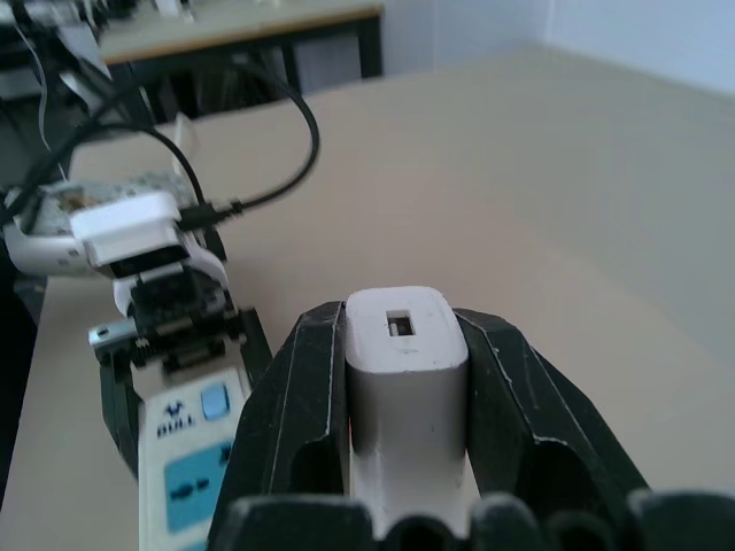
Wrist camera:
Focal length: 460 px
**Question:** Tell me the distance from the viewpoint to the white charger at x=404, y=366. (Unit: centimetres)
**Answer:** 7.5 centimetres.

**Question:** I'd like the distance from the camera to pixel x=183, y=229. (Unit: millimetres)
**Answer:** 231 millimetres.

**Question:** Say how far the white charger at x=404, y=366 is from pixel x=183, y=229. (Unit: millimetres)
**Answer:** 189 millimetres.

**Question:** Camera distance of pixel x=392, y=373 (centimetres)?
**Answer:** 7.4 centimetres.

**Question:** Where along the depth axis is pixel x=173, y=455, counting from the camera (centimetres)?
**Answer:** 20.2 centimetres.

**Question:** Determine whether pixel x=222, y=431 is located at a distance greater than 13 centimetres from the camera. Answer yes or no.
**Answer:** Yes.

